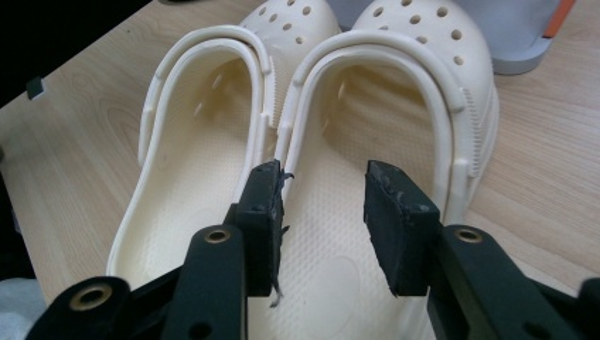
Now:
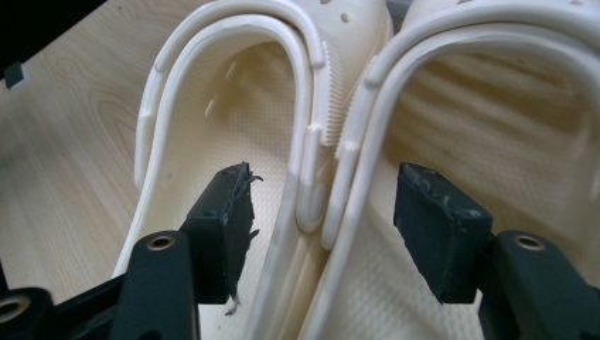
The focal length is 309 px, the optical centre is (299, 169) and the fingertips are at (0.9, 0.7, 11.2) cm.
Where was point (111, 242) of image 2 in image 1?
[115, 219]
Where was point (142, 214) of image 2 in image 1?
[141, 187]
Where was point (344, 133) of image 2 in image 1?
[282, 117]
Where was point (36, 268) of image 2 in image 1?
[53, 242]
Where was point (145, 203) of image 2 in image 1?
[144, 178]
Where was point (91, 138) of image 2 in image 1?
[101, 138]
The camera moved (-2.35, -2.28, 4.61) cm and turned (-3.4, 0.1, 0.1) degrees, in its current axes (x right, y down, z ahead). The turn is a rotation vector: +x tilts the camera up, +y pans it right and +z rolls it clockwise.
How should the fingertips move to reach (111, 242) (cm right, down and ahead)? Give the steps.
Same point in image 1: (115, 219)
Lens distortion: small
Without the rotation = (115, 219) rotated by (3.4, -0.1, -0.1) degrees = (116, 201)
Shift in y = 201 − 242 = -41 px
Pixels from centre = 201 − 169 = 32 px
Depth = (focal length × move down − pixels from centre × move ahead) / shift = (309 × (-2.28) − 32 × 4.61) / (-41) = (-704.52 − 147.52) / (-41) = -852.04 / (-41) = 20.8 cm
Right of the camera ≈ -12.8 cm
Down from the camera ≈ 5.0 cm
Offset = (right, down, depth) − fingertips = (-12.8, 5.0, 20.8) − (0.9, 0.7, 11.2) = (-13.7, 4.3, 9.6) cm
Would the fingertips close on that exact spot? no
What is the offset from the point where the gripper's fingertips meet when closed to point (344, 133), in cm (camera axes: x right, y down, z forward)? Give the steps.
Same point in image 1: (282, 117)
Lens distortion: small
Without the rotation = (282, 117) rotated by (3.4, -0.1, -0.1) degrees = (281, 98)
Shift in x = 281 − 344 = -63 px
Pixels from centre = 281 − 299 = -18 px
Depth = (focal length × move right − pixels from centre × move ahead) / shift = (309 × (-2.35) − (-18) × 4.61) / (-63) = (-726.15 − (-82.98)) / (-63) = -643.17 / (-63) = 10.2 cm
Right of the camera = (x − centre x) × depth / focal length = (344 − 299) × 10.2 / 309 = 1.5 cm
Down from the camera = (y − centre y) × depth / focal length = (133 − 169) × 10.2 / 309 = -1.2 cm
Offset = (right, down, depth) − fingertips = (1.5, -1.2, 10.2) − (0.9, 0.7, 11.2) = (0.6, -1.9, -1.0) cm
Would the fingertips close on that exact spot? no
